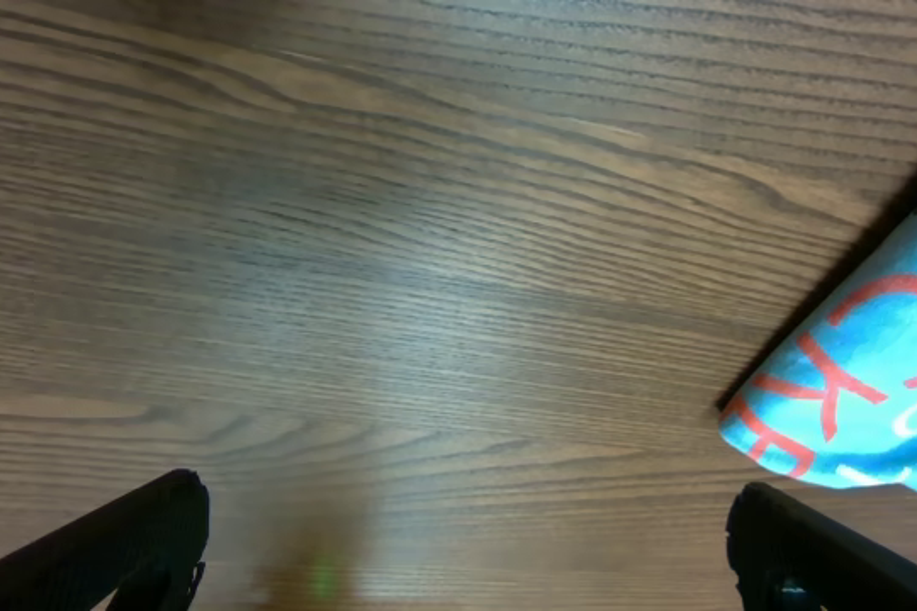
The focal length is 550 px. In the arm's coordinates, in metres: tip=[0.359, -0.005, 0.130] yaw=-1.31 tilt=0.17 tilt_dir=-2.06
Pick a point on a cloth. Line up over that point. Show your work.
Cloth: pixel (871, 406)
Spot straight below the gripper: (425, 199)
Offset right in the image ≈ 0.208 m
Offset up in the image ≈ -0.099 m
Image right, in the arm's axes = (cos(yaw), sin(yaw)) = (cos(-1.31), sin(-1.31)) = (0.258, -0.966)
Image up, in the arm's axes = (-sin(yaw), cos(yaw)) = (0.966, 0.258)
Move = offset right * image right + offset up * image up = 0.208 * (0.258, -0.966) + (-0.099) * (0.966, 0.258) = (-0.042, -0.226) m
New position = tip + move = (0.359, -0.005) + (-0.042, -0.226) = (0.317, -0.231) m
Distance to move = sqrt((-0.042)^2 + (-0.226)^2) = 0.230 m
Already lined up (within 0.02 m)? 0.230 >= 0.02, so no
